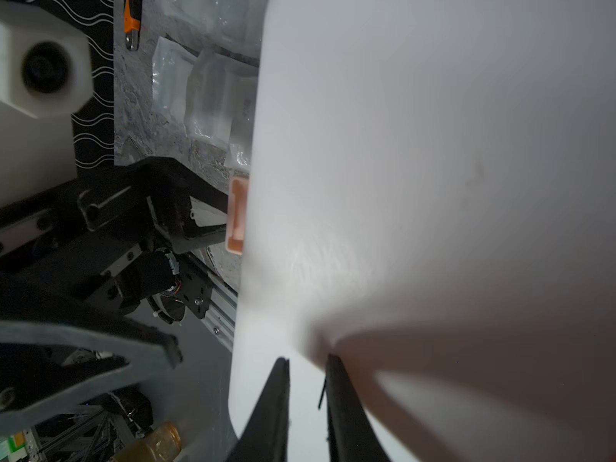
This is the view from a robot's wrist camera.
**Question:** how far away is the lid seen at <433, 160> from the camera in this shot
Measure in cm.
**Answer:** 5.7

**Question:** Depth reading at the spot at pixel <297, 433>? Measure in cm.
**Answer:** 11.0

**Question:** Along the optical axis, what's the offset from the spot at pixel <385, 362> to the spot at pixel <233, 298>? Measure in cm.
**Answer:** 28.5

**Question:** Checking: how far is the spot at pixel <285, 441> from my camera right now? Measure in cm.
**Answer:** 8.1

**Question:** the spot at pixel <329, 364> or the spot at pixel <106, 269> nearer to camera
**Answer:** spot at pixel <329, 364>

**Question:** Depth to the spot at pixel <322, 435>, please. Measure in cm.
**Answer:** 10.1

